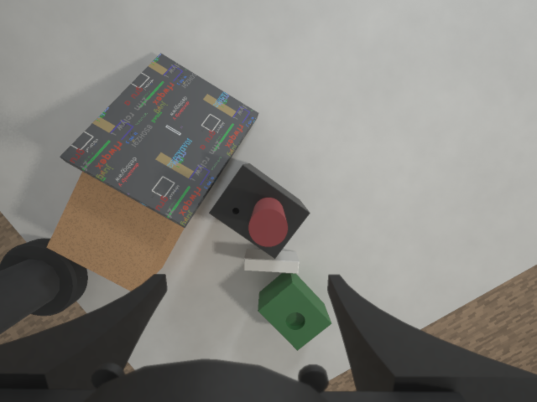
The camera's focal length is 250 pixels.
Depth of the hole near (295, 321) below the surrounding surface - 0.7 cm
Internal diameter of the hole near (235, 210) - 0.6 cm
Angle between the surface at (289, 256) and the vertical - 0 deg
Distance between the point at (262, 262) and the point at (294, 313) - 6.8 cm
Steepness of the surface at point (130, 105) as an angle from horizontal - 29 deg
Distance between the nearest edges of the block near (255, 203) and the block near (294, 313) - 4.4 cm
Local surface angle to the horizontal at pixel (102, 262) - 0 deg
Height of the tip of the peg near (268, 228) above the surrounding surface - 5.1 cm
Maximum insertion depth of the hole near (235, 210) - 1.1 cm
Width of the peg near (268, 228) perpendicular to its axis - 2.6 cm
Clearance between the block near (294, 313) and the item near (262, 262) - 0.6 cm
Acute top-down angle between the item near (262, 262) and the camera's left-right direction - 4 deg
